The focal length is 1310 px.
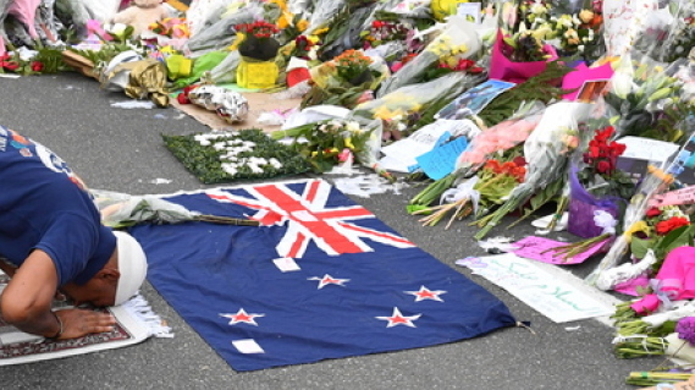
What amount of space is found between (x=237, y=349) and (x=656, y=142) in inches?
87.8

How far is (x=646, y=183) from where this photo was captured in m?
5.61

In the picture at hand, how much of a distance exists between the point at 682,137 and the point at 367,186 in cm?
152

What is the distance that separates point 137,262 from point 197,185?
1620mm

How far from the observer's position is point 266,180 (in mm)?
6519

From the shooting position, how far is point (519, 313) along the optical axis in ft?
16.5

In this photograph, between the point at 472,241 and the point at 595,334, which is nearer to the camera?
the point at 595,334

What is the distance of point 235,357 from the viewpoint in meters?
4.61

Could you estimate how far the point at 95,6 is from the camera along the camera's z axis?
31.6ft

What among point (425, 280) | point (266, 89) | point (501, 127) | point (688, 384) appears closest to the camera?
point (688, 384)

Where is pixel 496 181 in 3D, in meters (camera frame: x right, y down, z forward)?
(0.69, -0.06, 6.05)

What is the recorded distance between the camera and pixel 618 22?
23.1 ft

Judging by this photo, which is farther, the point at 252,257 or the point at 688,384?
the point at 252,257

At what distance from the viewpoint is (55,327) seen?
14.8 feet

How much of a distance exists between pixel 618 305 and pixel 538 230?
89 centimetres

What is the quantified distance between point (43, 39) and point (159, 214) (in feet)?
12.0

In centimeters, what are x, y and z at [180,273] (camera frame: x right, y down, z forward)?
(-68, 32, 529)

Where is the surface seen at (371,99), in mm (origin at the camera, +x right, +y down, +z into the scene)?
(138, -540, 7399)

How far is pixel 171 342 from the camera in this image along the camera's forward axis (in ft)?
15.5

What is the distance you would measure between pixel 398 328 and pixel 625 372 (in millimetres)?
833

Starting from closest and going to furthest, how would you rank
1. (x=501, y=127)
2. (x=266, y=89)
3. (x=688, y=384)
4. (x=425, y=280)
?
1. (x=688, y=384)
2. (x=425, y=280)
3. (x=501, y=127)
4. (x=266, y=89)

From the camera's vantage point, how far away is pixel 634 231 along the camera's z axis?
5.38 metres

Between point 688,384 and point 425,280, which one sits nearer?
point 688,384
